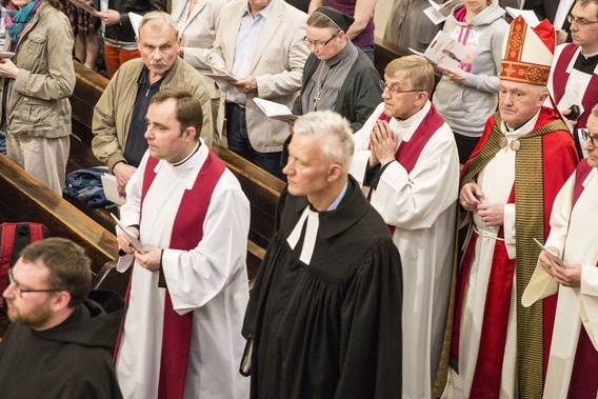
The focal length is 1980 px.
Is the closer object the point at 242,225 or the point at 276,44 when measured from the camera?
the point at 242,225

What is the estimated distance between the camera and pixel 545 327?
9173 millimetres

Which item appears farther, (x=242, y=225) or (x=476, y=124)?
(x=476, y=124)

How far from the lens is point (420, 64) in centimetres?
889

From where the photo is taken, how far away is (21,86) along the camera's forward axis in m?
11.0

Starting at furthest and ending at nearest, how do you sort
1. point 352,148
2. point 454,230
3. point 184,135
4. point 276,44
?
point 276,44 > point 454,230 > point 184,135 > point 352,148

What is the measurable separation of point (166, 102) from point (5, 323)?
239 centimetres

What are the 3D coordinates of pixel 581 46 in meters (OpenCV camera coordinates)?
(1.57, -0.85, 10.94)

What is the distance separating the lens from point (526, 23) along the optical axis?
9.12m

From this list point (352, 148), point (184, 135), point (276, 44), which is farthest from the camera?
point (276, 44)

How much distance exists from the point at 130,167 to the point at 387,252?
3617 mm

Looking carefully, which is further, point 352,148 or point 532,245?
point 532,245

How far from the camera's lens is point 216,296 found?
327 inches

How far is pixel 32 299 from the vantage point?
6038mm

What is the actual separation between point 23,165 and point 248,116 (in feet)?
4.65

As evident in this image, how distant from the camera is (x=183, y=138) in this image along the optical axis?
8.10 meters

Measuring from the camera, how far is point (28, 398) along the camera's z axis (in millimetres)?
6088

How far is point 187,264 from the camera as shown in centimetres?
788

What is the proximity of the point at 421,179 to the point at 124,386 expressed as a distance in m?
1.67

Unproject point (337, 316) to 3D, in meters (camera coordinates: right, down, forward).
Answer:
(0.13, 0.41, 6.90)

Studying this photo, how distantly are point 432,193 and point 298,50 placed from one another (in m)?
2.61

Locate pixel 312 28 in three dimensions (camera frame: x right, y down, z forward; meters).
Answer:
(0.07, -0.88, 10.18)

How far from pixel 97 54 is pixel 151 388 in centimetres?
812
